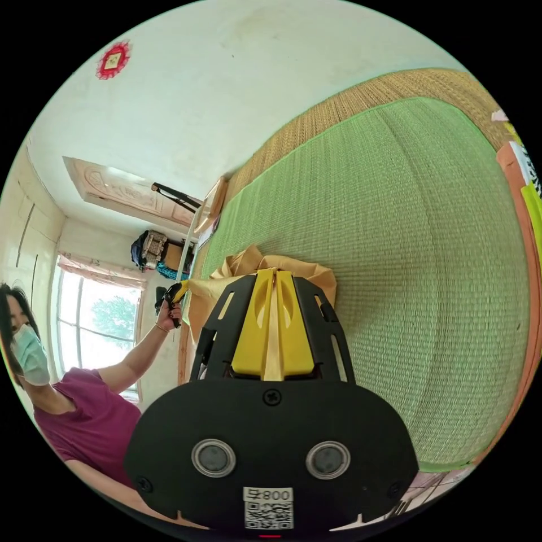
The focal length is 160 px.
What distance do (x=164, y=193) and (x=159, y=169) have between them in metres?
0.315

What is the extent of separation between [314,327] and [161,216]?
237.2 centimetres

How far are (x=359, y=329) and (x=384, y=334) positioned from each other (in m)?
0.036

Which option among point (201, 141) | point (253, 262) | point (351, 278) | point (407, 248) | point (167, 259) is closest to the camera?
point (407, 248)

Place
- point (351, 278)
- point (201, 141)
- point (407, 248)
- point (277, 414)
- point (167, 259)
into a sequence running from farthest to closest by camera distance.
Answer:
point (167, 259)
point (201, 141)
point (351, 278)
point (407, 248)
point (277, 414)

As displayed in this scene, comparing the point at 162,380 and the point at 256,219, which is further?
the point at 162,380

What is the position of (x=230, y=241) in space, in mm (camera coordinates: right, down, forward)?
(-183, -144, 635)

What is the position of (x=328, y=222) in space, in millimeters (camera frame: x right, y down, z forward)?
(104, -102, 279)

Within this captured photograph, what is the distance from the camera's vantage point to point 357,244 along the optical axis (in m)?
0.226

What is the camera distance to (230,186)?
86.2cm

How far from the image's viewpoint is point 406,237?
168 millimetres

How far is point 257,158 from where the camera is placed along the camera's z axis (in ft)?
2.096

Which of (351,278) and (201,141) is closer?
(351,278)

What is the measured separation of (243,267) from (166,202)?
165.0 cm

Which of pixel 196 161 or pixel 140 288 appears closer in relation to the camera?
pixel 196 161

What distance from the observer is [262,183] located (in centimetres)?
53.5

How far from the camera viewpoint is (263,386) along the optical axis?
4.7 centimetres

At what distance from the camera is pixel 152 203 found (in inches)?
54.64

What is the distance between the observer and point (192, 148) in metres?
0.664

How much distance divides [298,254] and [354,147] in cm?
27.8

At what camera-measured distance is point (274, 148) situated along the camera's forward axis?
1.759 feet

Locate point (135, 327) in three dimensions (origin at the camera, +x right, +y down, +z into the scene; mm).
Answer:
(-2615, 968, 2216)

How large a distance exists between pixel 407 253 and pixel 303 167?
0.352 m
